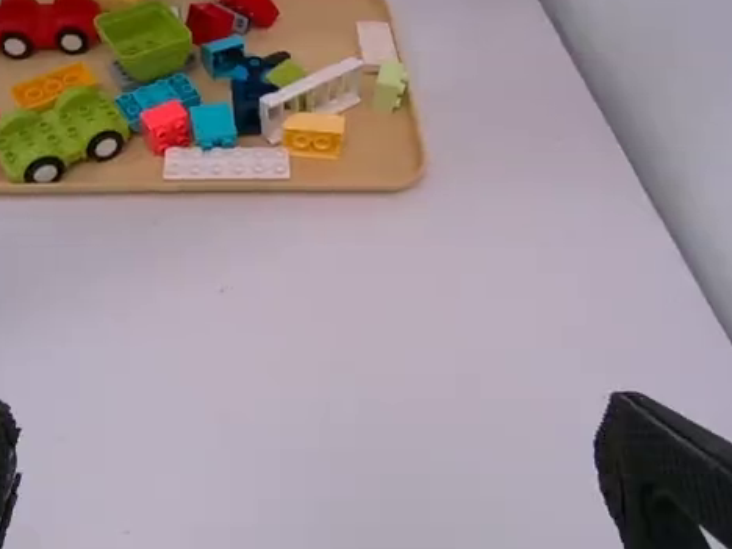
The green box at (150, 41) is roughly 0.069 m across.
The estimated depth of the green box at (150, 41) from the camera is 0.533 m.
